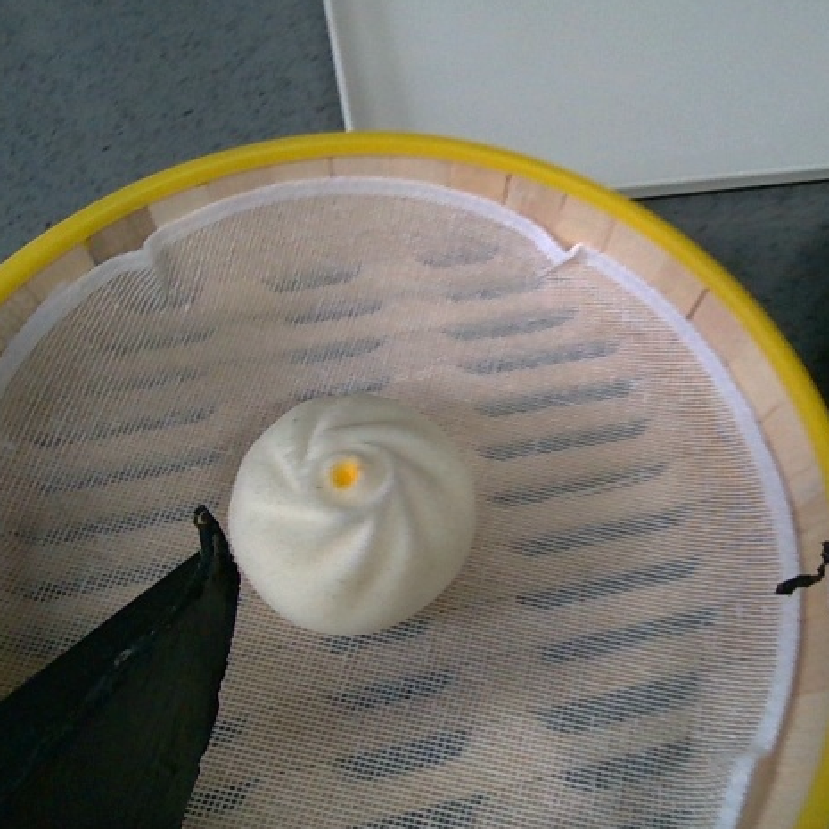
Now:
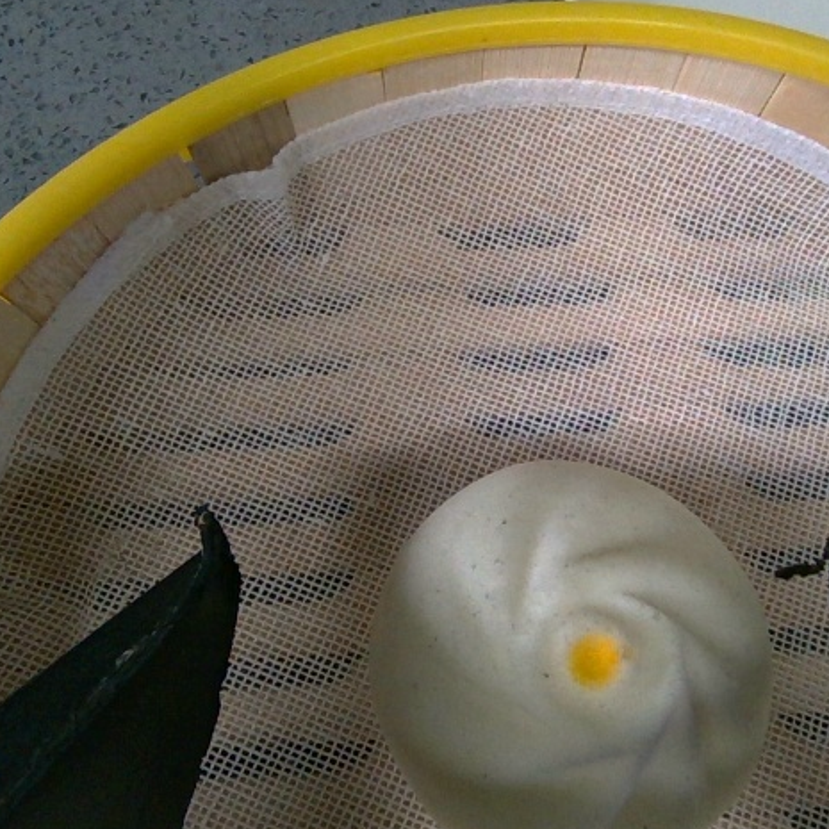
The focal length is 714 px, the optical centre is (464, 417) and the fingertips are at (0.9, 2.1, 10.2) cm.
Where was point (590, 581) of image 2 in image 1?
[341, 437]
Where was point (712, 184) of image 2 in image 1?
[434, 232]
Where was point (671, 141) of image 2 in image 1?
[401, 208]
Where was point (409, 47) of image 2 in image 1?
[220, 169]
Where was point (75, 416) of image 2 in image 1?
[22, 419]
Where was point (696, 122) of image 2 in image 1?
[412, 195]
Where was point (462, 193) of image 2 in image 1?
[273, 255]
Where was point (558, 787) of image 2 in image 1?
[331, 544]
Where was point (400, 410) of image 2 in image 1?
[245, 394]
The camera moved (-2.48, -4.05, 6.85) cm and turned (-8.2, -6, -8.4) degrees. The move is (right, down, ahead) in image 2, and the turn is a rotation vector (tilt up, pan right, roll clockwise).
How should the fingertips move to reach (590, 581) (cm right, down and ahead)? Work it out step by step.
Match in image 1: (341, 437)
Lens distortion: small
Without the rotation = (341, 437) rotated by (8.2, 6, 8.4) degrees = (422, 322)
Shift in y = 322 − 581 = -259 px
Pixels from centre = 322 − 417 = -95 px
Depth = (focal length × move down − pixels from centre × move ahead) / shift = (714 × (-4.05) − (-95) × 6.85) / (-259) = (-2891.7 − (-650.75)) / (-259) = -2240.95 / (-259) = 8.7 cm
Right of the camera = (x − centre x) × depth / focal length = (590 − 464) × 8.7 / 714 = 1.5 cm
Down from the camera = (y − centre y) × depth / focal length = (581 − 417) × 8.7 / 714 = 2.0 cm
From the fingertips = (right, down, depth) − fingertips = (1.5, 2.0, 8.7) − (0.9, 2.1, 10.2) = (0.6, -0.1, -1.5) cm
If I closed now, would that point be between the fingertips? yes
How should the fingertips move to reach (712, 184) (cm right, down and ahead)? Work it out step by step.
Match in image 1: (434, 232)
Lens distortion: small
Without the rotation = (434, 232) rotated by (8.2, 6, 8.4) degrees = (546, 120)
Shift in x = 546 − 712 = -166 px
Pixels from centre = 546 − 464 = 82 px
Depth = (focal length × move right − pixels from centre × move ahead) / shift = (714 × (-2.48) − 82 × 6.85) / (-166) = (-1770.72 − 561.7) / (-166) = -2332.42 / (-166) = 14.1 cm
Right of the camera = (x − centre x) × depth / focal length = (712 − 464) × 14.1 / 714 = 4.9 cm
Down from the camera = (y − centre y) × depth / focal length = (184 − 417) × 14.1 / 714 = -4.6 cm
From the fingertips = (right, down, depth) − fingertips = (4.9, -4.6, 14.1) − (0.9, 2.1, 10.2) = (4.0, -6.7, 3.9) cm
If I closed now, would that point be between the fingertips? no
